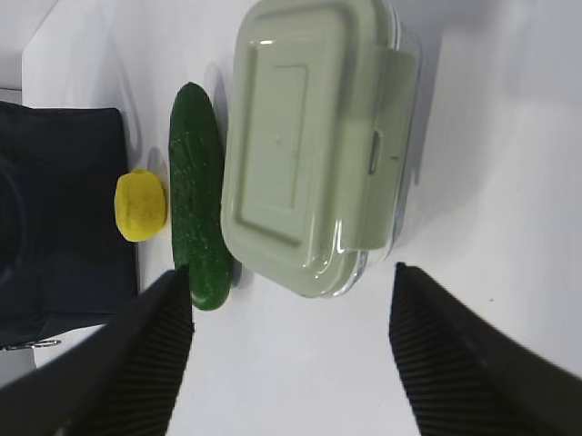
camera depth of the cucumber near column 198, row 209:
326 millimetres
farther item, the lunch box near column 313, row 136 vs the surface at column 211, row 39:
the surface at column 211, row 39
which nearer the surface at column 179, row 135 or the surface at column 14, row 344:
the surface at column 179, row 135
the lunch box near column 313, row 136 → the cucumber near column 198, row 209 length:
155 millimetres
the surface at column 462, row 383 camera distance:
76 millimetres
camera-to-surface at column 209, row 263 distance:
322 millimetres
the surface at column 496, row 81 camera range:
193 millimetres
the surface at column 208, row 420 observed depth:
383 millimetres
